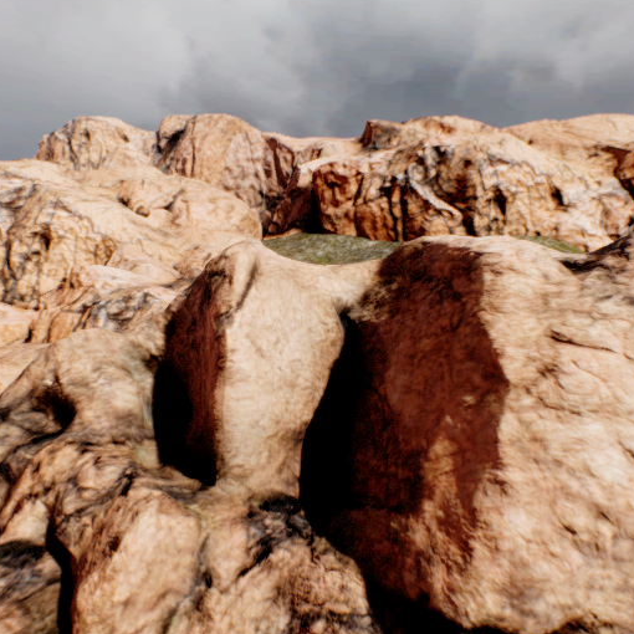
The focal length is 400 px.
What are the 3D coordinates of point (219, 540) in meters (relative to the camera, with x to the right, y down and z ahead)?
(-0.78, 1.76, 3.19)

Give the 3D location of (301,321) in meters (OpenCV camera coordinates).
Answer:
(-0.20, 0.04, 4.83)

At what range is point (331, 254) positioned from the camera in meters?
54.9

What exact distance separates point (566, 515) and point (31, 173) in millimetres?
65754

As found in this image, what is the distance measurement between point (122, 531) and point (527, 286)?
3551mm

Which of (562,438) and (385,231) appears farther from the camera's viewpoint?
(385,231)

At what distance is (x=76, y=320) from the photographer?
2499 centimetres

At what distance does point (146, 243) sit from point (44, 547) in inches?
1725

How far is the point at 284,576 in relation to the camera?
3026 millimetres

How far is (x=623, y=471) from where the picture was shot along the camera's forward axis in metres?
2.31

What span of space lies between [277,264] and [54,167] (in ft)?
257

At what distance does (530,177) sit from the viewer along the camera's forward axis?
177ft

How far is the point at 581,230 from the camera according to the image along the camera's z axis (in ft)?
181

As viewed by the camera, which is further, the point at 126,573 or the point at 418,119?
the point at 418,119

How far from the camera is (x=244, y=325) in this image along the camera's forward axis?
4.23 metres

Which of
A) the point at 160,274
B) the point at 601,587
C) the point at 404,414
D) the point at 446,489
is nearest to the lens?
the point at 601,587

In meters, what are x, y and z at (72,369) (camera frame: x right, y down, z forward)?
(-3.25, 0.69, 5.10)

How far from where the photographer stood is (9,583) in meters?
3.41

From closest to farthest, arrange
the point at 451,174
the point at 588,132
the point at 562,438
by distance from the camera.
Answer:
the point at 562,438 < the point at 451,174 < the point at 588,132

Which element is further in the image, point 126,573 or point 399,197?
point 399,197

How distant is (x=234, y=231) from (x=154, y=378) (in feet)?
177

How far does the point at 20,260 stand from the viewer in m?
37.7

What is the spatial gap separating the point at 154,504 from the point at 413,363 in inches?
95.9
